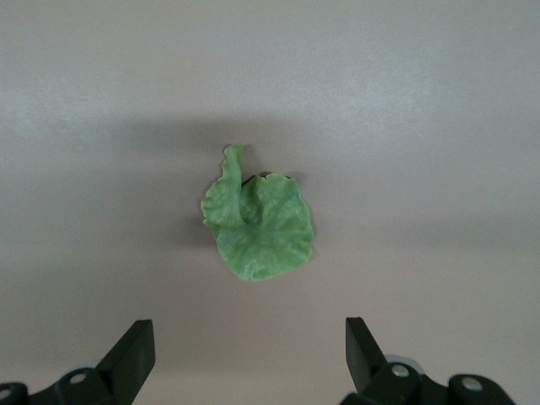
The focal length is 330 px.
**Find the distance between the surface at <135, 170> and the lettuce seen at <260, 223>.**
132 mm

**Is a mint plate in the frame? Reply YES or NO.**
NO

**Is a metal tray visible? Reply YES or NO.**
NO

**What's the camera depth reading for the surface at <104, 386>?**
102 mm

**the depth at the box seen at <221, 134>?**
Not found

